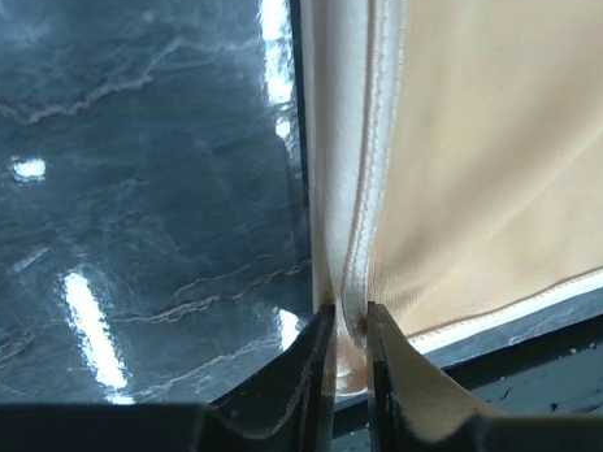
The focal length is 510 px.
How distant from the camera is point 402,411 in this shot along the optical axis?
75 mm

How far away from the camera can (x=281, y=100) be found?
10.8 cm

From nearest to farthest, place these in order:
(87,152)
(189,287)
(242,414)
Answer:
(242,414) < (87,152) < (189,287)

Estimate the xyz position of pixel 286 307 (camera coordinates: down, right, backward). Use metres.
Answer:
(0.023, -0.004, -0.144)

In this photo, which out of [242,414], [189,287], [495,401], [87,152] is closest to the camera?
[242,414]

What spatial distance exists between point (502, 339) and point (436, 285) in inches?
2.32

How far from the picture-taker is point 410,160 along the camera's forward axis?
12.6cm

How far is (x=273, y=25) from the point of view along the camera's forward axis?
0.099 metres

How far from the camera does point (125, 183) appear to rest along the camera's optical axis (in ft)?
0.353

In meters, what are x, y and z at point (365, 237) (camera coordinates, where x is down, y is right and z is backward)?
(0.003, 0.017, -0.132)

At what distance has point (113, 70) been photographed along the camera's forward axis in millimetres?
95

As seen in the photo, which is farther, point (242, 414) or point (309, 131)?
point (309, 131)

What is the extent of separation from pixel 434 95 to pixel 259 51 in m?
0.042

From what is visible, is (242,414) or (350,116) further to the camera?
(350,116)

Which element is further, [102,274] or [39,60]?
[102,274]

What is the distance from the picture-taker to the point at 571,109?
0.445 feet

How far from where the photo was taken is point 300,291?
0.142m

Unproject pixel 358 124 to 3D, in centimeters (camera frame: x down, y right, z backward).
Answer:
(-2.2, 1.3, -11.3)

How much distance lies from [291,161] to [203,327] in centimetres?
5.2

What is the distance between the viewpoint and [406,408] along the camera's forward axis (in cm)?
7.6

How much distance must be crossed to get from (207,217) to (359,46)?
0.050m

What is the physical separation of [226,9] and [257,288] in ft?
0.227

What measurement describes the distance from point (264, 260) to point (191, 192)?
0.028 meters
